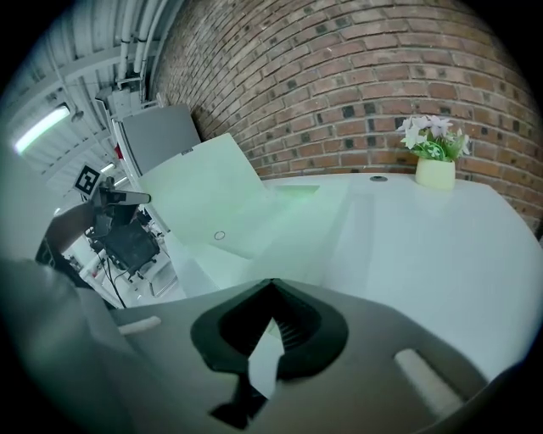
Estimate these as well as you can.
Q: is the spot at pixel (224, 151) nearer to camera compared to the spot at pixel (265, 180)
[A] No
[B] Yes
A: B
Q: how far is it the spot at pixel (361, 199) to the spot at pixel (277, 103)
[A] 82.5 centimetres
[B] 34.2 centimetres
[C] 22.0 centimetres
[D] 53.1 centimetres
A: D
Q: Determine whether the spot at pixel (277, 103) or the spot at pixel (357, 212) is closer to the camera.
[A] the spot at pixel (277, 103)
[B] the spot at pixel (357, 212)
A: B
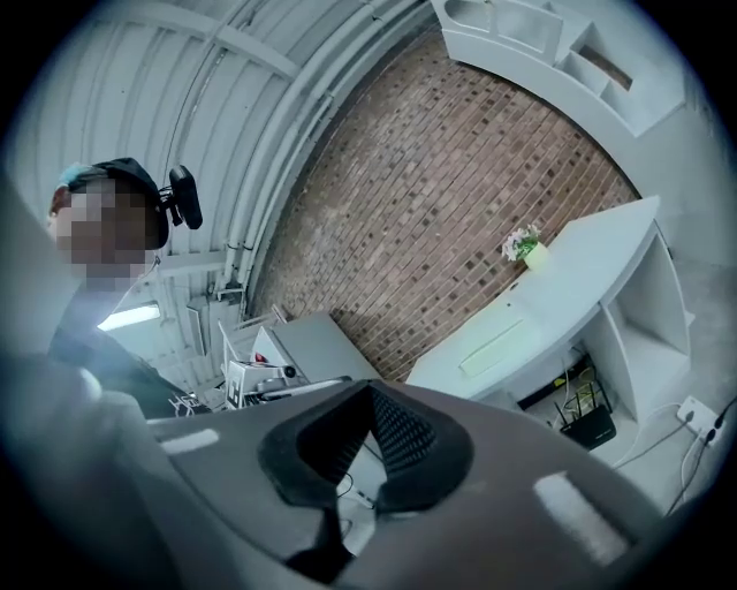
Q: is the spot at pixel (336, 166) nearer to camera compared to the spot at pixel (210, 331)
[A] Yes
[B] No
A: A
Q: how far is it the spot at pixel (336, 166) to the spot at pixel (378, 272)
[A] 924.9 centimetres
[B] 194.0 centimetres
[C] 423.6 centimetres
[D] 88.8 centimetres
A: D
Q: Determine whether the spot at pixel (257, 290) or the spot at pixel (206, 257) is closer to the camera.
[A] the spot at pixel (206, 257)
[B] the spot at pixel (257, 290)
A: A
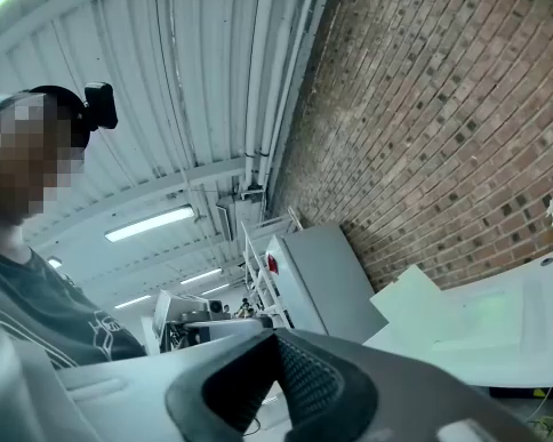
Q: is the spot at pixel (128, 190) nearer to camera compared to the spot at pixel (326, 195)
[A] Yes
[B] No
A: B
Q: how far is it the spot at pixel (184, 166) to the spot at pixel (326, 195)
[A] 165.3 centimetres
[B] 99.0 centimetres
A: A
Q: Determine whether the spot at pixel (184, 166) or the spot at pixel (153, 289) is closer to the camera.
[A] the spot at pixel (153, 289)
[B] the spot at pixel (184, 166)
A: B
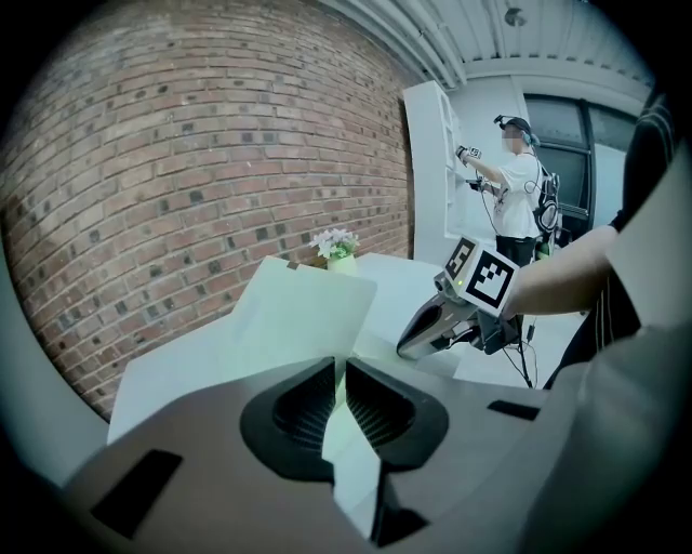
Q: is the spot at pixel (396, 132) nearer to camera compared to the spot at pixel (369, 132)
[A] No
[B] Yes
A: A
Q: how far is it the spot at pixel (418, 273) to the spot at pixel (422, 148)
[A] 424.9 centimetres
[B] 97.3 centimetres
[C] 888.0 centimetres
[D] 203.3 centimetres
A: B
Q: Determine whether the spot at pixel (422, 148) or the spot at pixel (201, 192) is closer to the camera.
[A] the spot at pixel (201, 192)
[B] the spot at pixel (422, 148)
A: A
